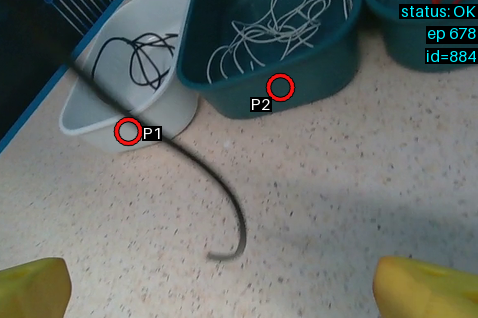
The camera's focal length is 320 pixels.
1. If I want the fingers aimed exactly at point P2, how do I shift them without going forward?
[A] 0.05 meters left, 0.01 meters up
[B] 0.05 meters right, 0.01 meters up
B
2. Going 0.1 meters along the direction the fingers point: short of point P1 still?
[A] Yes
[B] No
A
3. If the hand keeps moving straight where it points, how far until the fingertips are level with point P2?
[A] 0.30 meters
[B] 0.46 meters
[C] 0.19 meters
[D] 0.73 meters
C
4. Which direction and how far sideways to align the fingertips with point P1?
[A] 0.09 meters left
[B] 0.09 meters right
A
